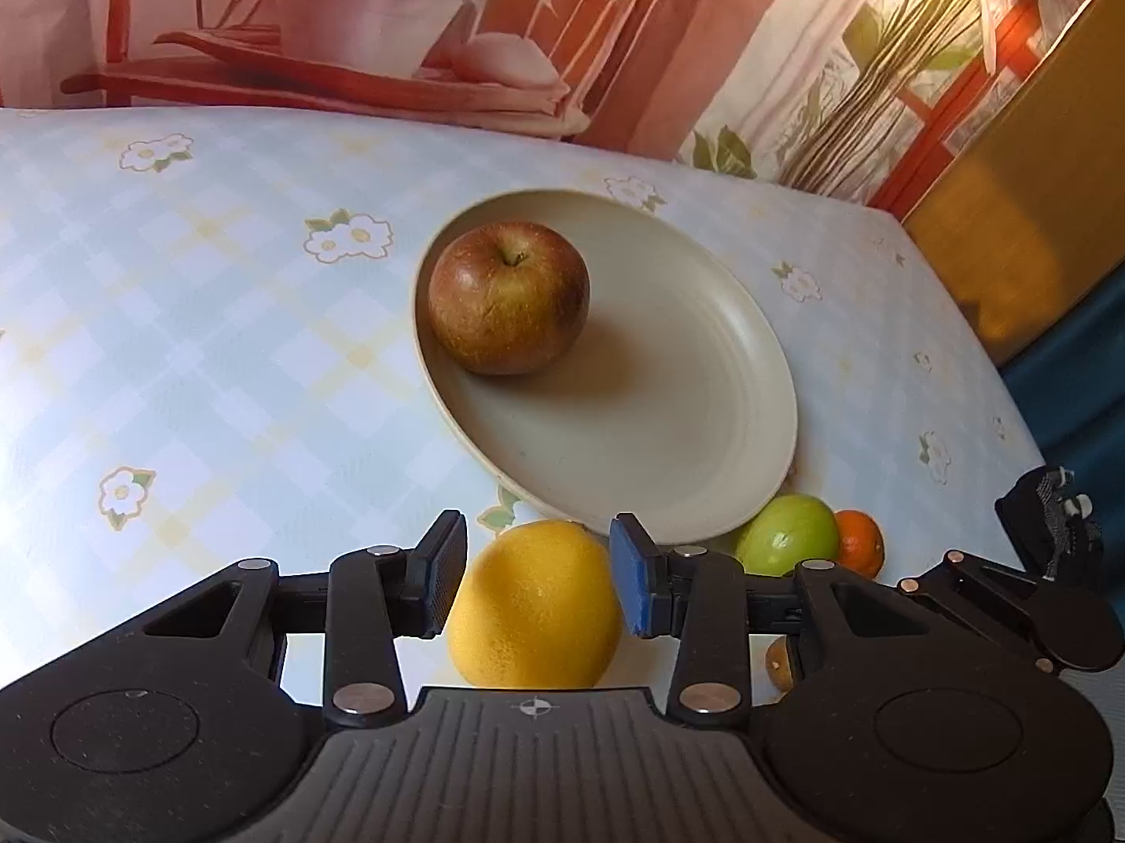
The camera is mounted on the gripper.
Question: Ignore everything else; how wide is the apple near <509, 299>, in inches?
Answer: That'd be about 2.4in.

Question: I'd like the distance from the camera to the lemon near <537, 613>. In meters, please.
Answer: It's roughly 0.134m from the lens.

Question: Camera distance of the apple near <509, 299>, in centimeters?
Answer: 20.9cm.

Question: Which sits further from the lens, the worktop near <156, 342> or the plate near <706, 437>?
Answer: The plate, it's more distant.

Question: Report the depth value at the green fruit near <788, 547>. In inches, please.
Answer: 8.2in.

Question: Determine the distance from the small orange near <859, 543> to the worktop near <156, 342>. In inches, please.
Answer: Estimated: 11.8in.

